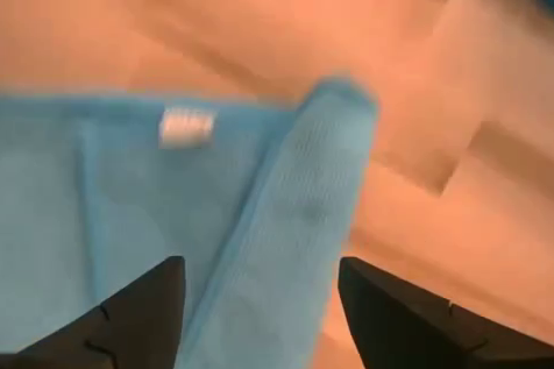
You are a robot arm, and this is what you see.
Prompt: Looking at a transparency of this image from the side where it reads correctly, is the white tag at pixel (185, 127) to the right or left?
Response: Left

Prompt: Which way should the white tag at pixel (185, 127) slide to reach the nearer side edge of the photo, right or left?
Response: Left

